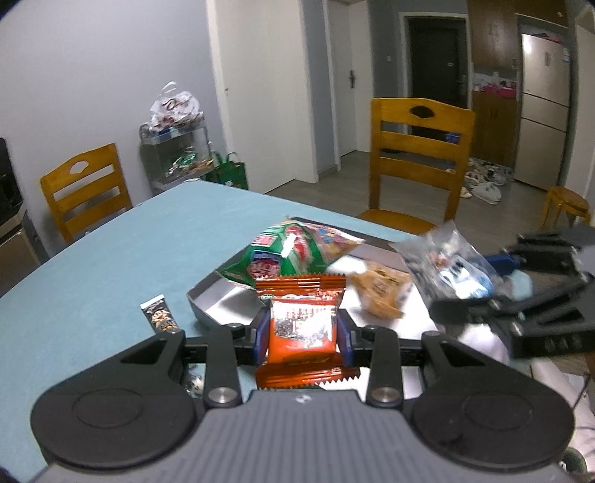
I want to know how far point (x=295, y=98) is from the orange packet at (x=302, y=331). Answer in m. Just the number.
2.44

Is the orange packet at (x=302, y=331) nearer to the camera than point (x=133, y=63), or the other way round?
orange packet at (x=302, y=331)

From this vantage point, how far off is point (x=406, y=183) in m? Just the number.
2.45

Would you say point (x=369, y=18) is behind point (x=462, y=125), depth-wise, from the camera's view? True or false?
true

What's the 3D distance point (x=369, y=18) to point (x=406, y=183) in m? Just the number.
2.09

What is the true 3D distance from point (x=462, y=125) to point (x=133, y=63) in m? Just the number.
1.58

